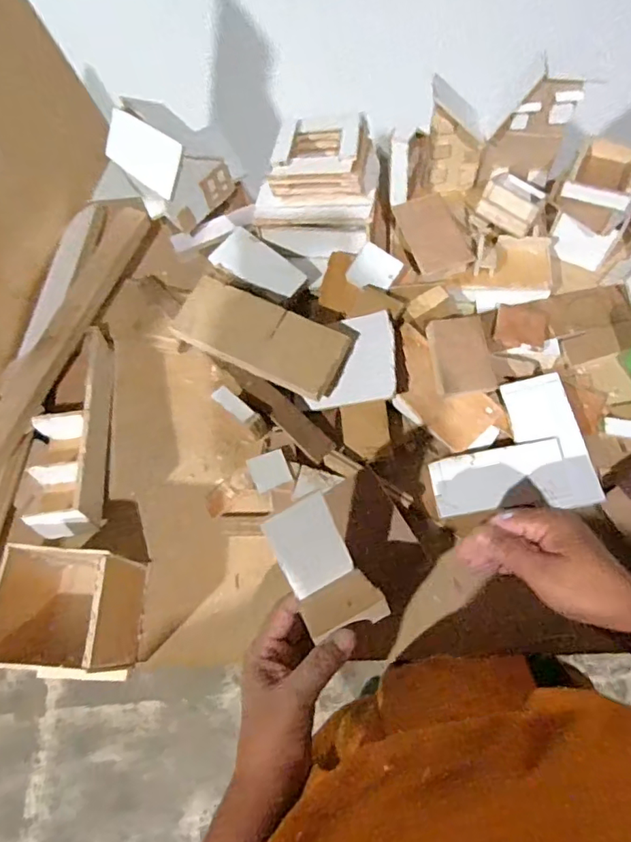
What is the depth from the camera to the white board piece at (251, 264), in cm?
57.4
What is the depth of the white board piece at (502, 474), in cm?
49.2
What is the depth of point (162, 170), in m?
0.493
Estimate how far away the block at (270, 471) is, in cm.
50.6
